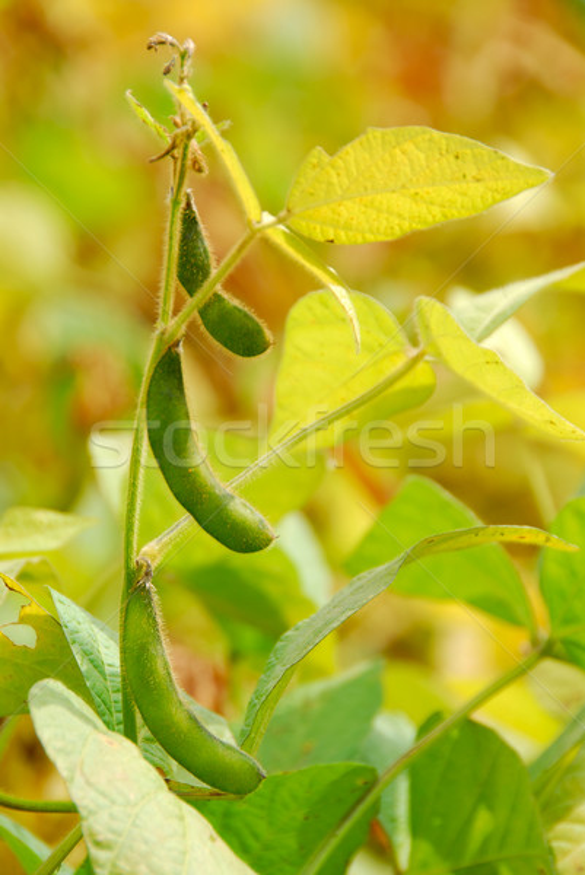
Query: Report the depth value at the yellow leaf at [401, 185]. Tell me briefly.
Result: Depth: 29.3 cm.
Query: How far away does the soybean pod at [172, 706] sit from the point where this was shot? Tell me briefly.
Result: About 28.7 cm from the camera.
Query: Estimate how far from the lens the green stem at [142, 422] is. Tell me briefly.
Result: Roughly 29.5 cm from the viewpoint.
